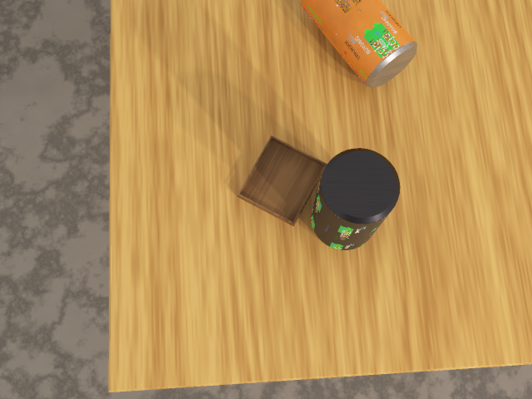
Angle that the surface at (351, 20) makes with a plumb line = 60 deg
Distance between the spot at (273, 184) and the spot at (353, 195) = 14 cm
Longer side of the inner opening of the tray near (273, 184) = 7 cm
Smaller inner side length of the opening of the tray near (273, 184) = 6 cm
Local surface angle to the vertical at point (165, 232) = 90 deg
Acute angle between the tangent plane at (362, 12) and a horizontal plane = 6 deg
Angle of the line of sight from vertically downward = 16 deg
